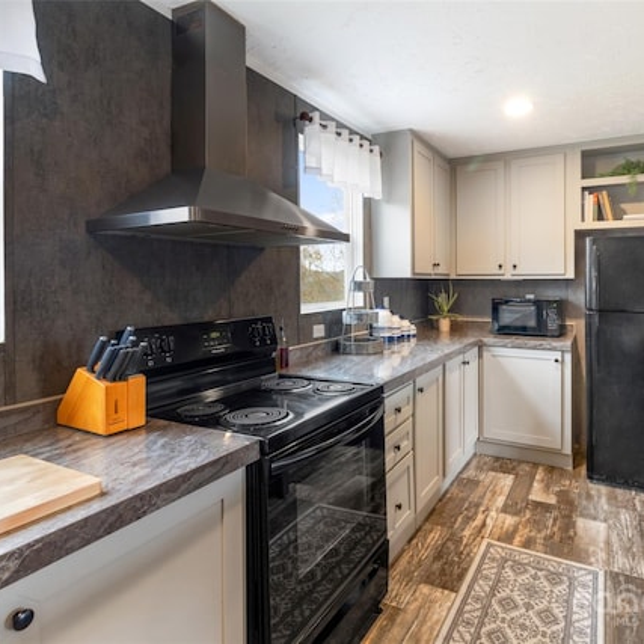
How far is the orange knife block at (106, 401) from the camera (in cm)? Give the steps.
Edges: (57, 408), (146, 408)
Actual span: about 25.8 cm
Apparent span = 146 - 57 = 89 px
Focal length: about 470 px
Distance from the camera = focal length * actual span / apparent span = 470 * 25.8 / 89 = 136.2 cm
